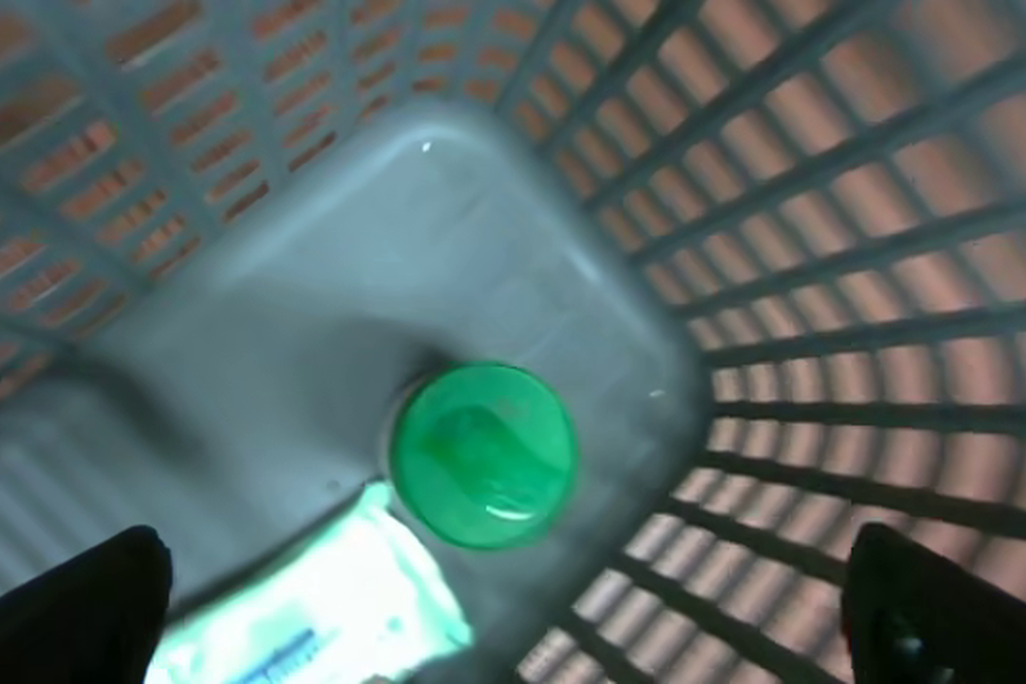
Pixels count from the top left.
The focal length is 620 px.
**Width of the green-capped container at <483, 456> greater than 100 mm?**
No.

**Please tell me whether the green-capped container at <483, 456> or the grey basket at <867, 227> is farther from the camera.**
The grey basket lies farther out.

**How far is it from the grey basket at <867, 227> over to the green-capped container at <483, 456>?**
Estimated: 150 mm.

